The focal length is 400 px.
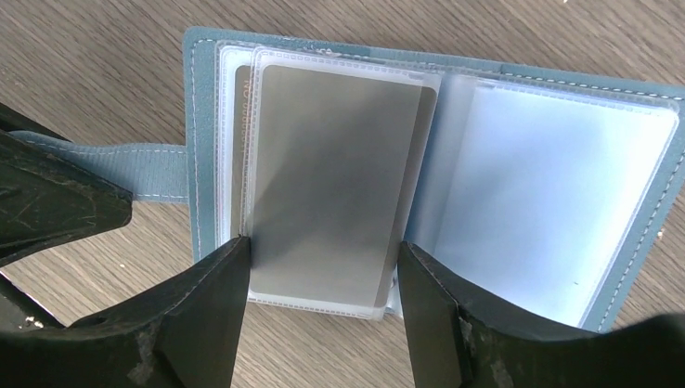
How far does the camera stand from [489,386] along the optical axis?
0.209 feet

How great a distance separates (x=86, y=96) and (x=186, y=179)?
0.236ft

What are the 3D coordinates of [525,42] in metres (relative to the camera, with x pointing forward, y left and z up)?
(0.156, -0.069, 0.058)

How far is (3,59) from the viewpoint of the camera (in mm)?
170

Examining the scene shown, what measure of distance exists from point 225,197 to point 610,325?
0.15 m

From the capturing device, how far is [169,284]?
0.10 meters

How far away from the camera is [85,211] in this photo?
0.12 m

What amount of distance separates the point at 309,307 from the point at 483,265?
2.65 inches

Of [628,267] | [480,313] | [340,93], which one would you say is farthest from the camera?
[628,267]

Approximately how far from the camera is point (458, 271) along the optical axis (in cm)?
14.8

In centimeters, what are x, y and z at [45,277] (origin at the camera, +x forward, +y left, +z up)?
(18.6, 14.4, -4.0)

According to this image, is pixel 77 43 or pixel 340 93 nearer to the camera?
pixel 340 93

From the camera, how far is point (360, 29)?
0.520 ft

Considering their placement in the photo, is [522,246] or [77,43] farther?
[77,43]

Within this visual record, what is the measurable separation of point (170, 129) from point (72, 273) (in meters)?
0.09

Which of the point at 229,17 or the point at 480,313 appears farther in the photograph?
the point at 229,17

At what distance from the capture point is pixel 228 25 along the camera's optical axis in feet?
0.53

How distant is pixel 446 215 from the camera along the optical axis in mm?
142

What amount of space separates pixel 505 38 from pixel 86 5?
6.68 inches

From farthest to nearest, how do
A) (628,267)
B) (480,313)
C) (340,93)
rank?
1. (628,267)
2. (340,93)
3. (480,313)

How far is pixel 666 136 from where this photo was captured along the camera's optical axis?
132 millimetres

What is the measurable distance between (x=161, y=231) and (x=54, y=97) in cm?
7.5

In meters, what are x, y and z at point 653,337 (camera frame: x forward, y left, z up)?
(0.037, -0.028, -0.013)
